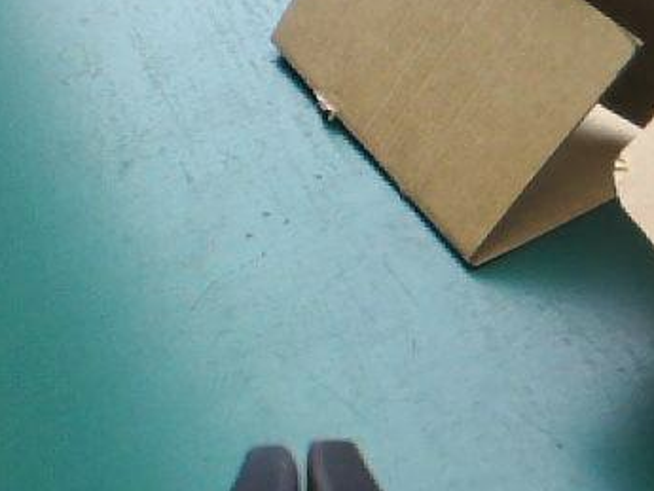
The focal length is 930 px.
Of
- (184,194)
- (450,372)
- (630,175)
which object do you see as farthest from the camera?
(184,194)

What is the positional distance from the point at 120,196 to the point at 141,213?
17mm

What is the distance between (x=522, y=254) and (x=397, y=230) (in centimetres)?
5.0

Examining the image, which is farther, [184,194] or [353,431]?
[184,194]

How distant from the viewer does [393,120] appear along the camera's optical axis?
400mm

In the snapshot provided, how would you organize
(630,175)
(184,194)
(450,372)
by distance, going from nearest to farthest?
(630,175), (450,372), (184,194)

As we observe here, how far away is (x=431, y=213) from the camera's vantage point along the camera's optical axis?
1.239ft

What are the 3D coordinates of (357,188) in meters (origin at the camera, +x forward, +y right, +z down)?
(0.398, 0.013, -0.024)

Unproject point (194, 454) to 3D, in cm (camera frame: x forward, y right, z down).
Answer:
(31.9, -4.6, 7.2)

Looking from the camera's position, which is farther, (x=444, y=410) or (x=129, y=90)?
(x=129, y=90)

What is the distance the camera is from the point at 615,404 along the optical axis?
31.4 centimetres

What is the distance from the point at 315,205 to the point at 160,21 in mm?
172

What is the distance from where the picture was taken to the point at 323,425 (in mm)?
321

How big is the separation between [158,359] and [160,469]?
0.047 m

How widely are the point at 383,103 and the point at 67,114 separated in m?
0.161

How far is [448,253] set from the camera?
1.208 feet

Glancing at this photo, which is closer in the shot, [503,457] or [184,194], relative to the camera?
[503,457]

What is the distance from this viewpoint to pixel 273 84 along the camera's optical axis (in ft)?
1.494

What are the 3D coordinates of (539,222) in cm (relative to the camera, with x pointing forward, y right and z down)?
(37.2, 8.3, -0.9)

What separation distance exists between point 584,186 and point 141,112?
0.209 m

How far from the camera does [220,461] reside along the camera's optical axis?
1.035 feet

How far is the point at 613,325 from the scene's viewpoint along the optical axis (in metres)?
0.336

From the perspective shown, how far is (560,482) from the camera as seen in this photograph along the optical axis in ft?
0.976
